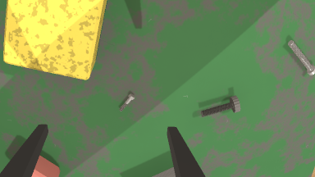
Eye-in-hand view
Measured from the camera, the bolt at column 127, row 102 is 0.21 m away.
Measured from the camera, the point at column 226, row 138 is 0.24 m away.
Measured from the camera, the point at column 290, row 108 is 0.24 m away.
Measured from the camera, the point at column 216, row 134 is 0.24 m away.
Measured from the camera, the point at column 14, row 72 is 0.19 m away.
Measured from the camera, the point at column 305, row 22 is 0.20 m away.
